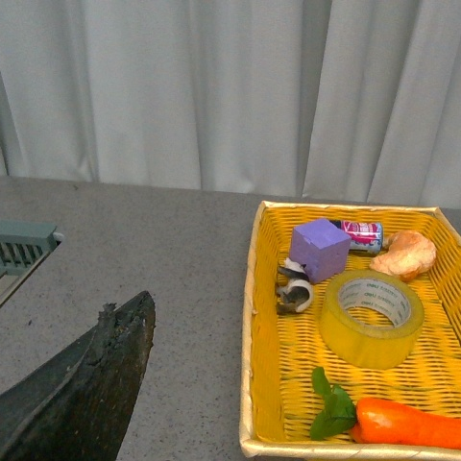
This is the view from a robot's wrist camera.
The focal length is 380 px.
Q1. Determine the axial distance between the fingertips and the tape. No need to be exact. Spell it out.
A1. Twenty-one centimetres

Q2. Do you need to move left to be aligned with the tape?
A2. No

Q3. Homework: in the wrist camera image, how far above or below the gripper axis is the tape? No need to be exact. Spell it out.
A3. Twenty-three centimetres down

